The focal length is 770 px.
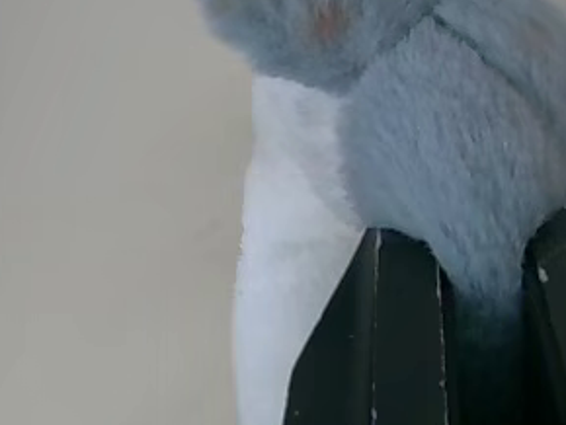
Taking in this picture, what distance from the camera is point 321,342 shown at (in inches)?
2.70

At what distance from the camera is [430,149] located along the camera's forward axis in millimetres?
76

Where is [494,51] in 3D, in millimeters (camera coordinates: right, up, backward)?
(22, 17, -79)

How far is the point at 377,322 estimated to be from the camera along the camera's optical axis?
0.067 meters

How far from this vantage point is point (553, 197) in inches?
3.05

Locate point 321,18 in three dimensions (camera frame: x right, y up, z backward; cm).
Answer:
(0.4, 2.0, -7.9)

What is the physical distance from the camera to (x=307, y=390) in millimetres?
66

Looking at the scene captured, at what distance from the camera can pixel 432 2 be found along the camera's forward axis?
8.1 centimetres

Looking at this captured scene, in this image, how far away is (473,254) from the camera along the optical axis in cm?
7.4

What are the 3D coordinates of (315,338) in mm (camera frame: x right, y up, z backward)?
(3, -11, -69)

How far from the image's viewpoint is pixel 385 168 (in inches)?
3.10

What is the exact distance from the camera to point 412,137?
7.7 cm
